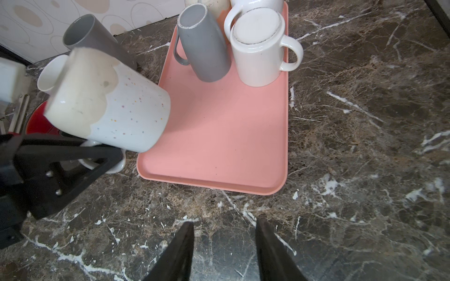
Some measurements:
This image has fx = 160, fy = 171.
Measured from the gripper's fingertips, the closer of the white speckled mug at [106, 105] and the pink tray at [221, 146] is the white speckled mug.
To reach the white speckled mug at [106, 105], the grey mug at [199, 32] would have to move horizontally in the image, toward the left.
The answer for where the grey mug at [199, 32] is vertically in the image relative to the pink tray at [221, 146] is up.
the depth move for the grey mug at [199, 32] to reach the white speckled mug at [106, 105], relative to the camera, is closer
